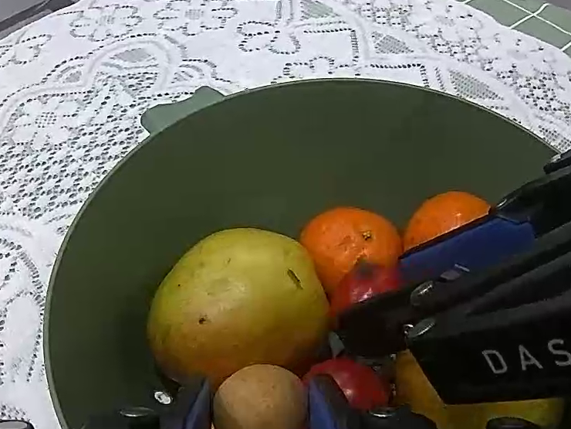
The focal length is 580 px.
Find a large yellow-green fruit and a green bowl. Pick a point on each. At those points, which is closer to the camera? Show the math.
Large yellow-green fruit: pixel (234, 308), depth ≈ 19.2 cm
Green bowl: pixel (300, 144), depth ≈ 23.7 cm
Comparison: 19.2 < 23.7
Closer: large yellow-green fruit
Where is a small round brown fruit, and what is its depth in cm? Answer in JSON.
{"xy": [261, 408], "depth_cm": 14.3}
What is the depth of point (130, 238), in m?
0.20
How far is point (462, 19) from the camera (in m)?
0.42
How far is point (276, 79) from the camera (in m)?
0.37
